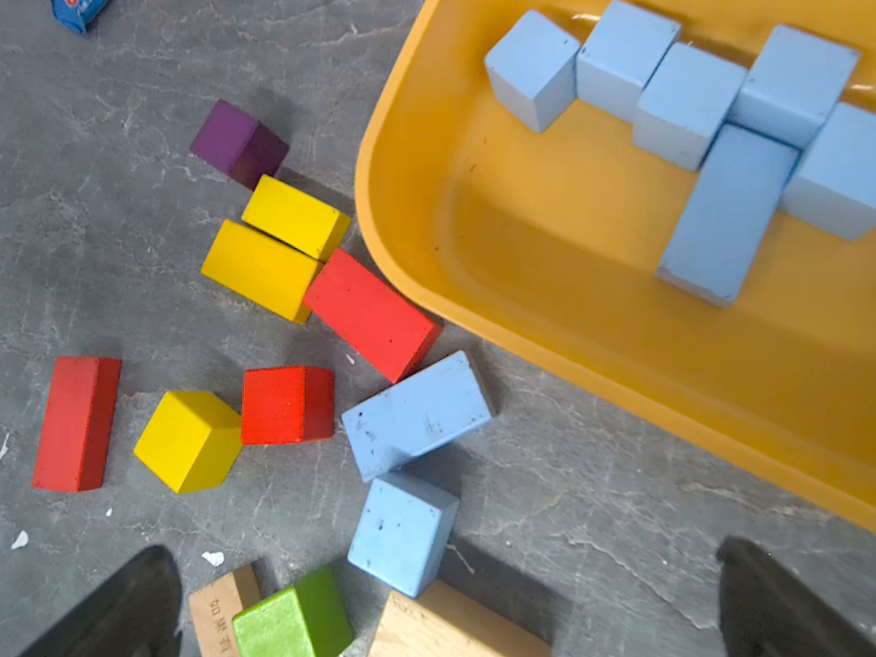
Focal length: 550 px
[request] If the goal is clearance from the blue cube at 401,533, is the correct sideways move for the gripper right or left?
a) left
b) right
[reply] b) right
[request] which direction should the gripper slide sideways so it gets farther from the blue oblong block at 416,415?
a) right
b) left
[reply] a) right
[request] quick one: in the image, would the blue cube at 401,533 go down or up to get to the blue oblong block at 416,415?
a) down
b) up
[reply] b) up
